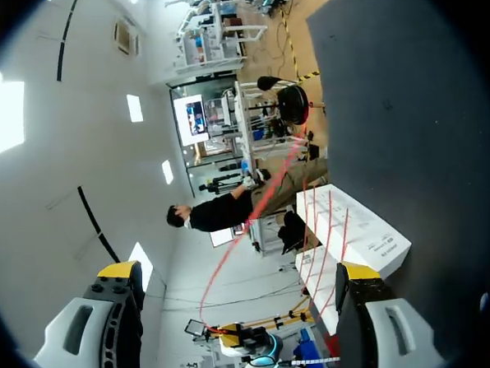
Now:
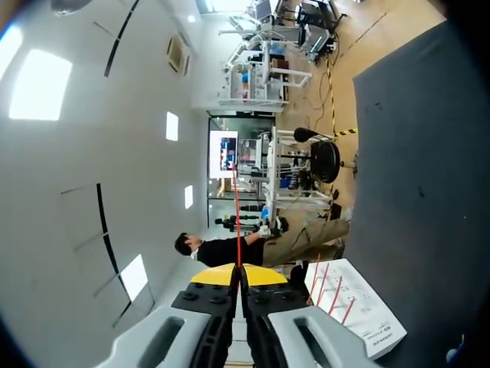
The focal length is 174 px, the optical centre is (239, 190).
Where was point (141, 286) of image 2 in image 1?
[149, 274]
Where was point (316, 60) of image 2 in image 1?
[270, 12]
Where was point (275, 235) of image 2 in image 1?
[259, 184]
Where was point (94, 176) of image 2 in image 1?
[73, 180]
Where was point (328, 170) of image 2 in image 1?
[298, 112]
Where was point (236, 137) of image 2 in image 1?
[200, 100]
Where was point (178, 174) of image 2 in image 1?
[151, 152]
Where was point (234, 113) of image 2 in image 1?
[194, 79]
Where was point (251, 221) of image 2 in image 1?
[233, 179]
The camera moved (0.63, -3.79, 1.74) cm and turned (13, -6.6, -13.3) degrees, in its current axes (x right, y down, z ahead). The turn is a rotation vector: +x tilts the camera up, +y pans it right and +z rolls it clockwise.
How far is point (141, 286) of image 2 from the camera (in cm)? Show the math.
Same point in image 1: (149, 274)
Lens distortion: too large to triangulate
Depth ≈ 224.3 cm
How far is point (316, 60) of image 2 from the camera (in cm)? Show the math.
Same point in image 1: (270, 12)
Lens distortion: too large to triangulate
Depth ≈ 185.3 cm
